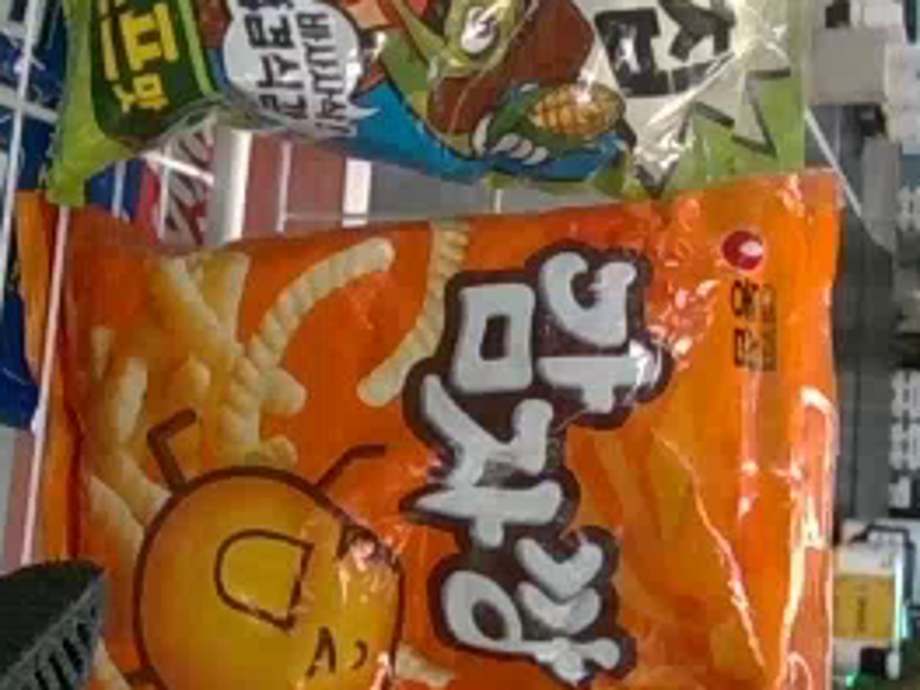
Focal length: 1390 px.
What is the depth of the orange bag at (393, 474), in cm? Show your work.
Actual size ≈ 21.6 cm
Endpoints: (50, 470), (830, 481)
Size in pixels = √((830 − 50)² + (481 − 470)²) = 780 px
Depth = focal length × actual size / size in pixels = 1390 × 21.6 / 780 = 38.5 cm
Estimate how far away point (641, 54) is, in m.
0.401
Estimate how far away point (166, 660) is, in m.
0.360
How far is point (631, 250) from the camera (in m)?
0.377
